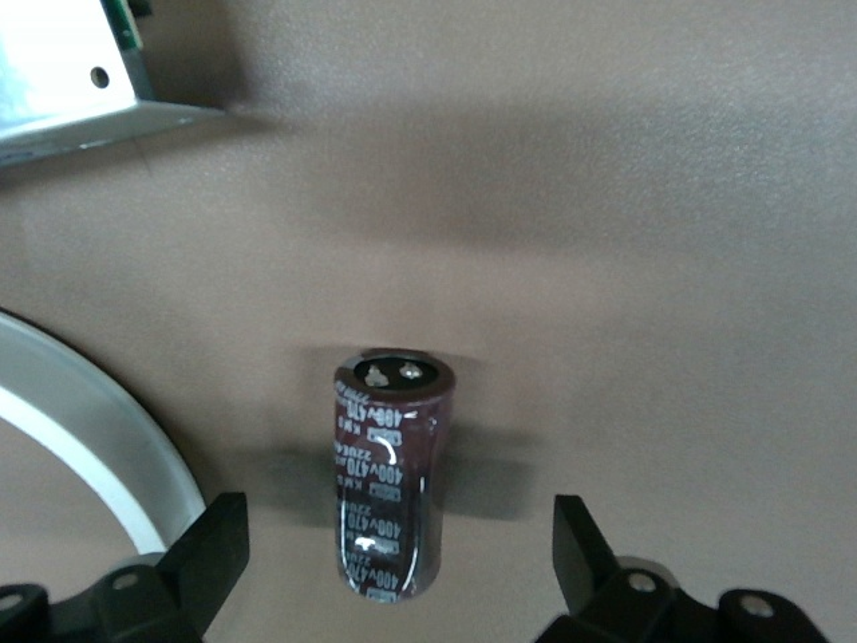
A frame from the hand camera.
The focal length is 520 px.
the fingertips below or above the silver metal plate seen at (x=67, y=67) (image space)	Below.
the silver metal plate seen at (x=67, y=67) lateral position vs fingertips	48 millimetres left.
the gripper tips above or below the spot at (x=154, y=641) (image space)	Above.
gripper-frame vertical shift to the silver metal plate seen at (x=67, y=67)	111 millimetres up.
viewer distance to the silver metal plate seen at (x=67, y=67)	83 millimetres.
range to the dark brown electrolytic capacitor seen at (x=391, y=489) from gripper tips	45 millimetres.
